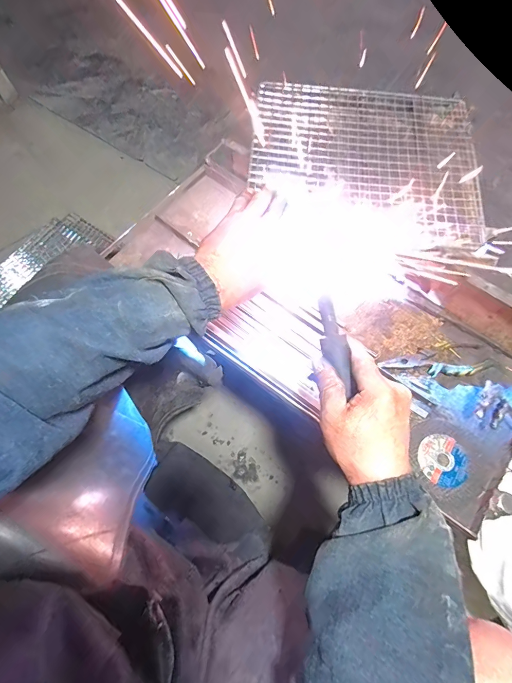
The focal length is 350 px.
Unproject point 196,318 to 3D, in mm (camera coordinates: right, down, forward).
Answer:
(-55, -21, 326)

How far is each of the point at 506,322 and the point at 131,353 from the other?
1.766 ft

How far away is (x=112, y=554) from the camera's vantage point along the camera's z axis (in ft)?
1.252

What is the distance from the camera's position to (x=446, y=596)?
10.30 inches

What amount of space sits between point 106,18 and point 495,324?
1741 millimetres

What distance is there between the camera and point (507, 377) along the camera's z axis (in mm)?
484

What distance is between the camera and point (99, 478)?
428mm

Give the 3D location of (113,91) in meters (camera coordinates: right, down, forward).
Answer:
(-0.518, -0.911, 1.285)

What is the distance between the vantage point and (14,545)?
0.342 meters

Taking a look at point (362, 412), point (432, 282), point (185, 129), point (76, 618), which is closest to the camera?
point (76, 618)

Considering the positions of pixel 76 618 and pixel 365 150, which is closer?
pixel 76 618

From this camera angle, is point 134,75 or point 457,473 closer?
point 457,473

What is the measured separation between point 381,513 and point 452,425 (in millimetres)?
245

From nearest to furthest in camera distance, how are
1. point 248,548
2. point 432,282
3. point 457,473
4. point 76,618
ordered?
point 76,618
point 457,473
point 248,548
point 432,282

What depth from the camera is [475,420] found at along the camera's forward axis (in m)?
0.470

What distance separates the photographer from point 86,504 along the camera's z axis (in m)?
0.401

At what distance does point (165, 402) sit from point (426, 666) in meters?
0.426

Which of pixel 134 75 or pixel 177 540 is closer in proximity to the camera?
pixel 177 540

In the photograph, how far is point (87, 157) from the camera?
119.3cm

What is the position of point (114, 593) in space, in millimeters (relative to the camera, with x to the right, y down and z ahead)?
(-136, 243, 341)

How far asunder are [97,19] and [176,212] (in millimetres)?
1425

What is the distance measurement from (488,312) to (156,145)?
1.140 metres

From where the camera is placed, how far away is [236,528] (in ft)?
1.639
